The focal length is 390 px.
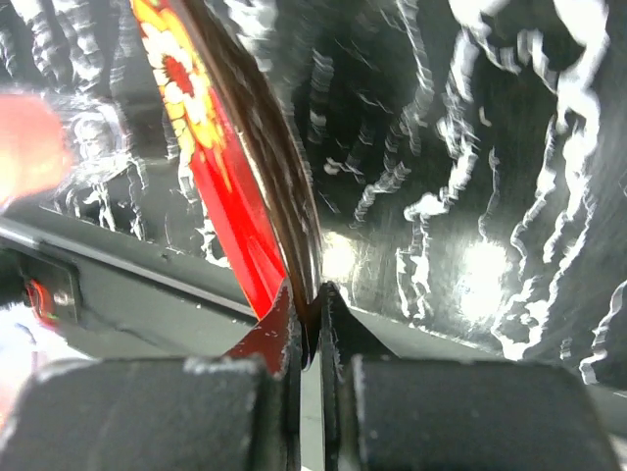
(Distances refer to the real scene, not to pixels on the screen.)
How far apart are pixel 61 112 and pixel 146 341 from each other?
21.2 centimetres

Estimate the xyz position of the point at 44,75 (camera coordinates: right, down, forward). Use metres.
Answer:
(-0.231, -0.139, 0.321)

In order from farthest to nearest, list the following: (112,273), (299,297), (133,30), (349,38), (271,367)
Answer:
1. (112,273)
2. (133,30)
3. (349,38)
4. (299,297)
5. (271,367)

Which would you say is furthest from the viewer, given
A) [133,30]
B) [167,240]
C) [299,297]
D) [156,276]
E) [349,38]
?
[156,276]

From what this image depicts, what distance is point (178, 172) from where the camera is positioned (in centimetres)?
28.7

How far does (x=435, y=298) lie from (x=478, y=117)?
0.103m

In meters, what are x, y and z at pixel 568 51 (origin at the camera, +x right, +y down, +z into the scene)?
(0.109, -0.081, 0.164)

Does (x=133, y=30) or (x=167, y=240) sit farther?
(x=167, y=240)

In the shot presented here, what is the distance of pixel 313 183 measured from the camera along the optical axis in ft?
0.782

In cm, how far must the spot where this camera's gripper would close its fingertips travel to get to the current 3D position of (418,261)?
9.6

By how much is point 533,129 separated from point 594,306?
9.4 centimetres

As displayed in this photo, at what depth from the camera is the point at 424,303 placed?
0.755ft

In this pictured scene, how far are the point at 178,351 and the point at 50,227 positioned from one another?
19.6 cm

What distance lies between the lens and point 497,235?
20.0cm

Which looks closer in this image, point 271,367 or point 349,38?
point 271,367

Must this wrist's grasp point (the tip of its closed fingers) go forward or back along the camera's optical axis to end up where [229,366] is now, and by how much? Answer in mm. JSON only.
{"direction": "back", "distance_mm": 109}

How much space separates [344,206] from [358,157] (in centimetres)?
3.1

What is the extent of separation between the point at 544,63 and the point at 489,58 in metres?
0.023

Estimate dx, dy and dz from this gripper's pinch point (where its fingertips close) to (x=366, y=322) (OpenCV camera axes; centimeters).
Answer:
(3.4, 3.5, 10.4)

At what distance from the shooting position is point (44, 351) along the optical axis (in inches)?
18.51

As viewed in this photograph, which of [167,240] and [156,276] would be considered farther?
[156,276]

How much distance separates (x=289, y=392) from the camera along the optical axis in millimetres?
83

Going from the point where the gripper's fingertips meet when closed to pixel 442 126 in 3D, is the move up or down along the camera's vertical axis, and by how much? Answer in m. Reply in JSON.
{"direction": "up", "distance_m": 0.077}

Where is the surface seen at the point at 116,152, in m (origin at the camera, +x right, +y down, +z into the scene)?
(-0.160, -0.069, 0.302)

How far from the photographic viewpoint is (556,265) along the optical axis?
0.628ft

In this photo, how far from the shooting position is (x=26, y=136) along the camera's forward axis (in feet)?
0.777

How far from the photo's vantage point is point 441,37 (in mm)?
184
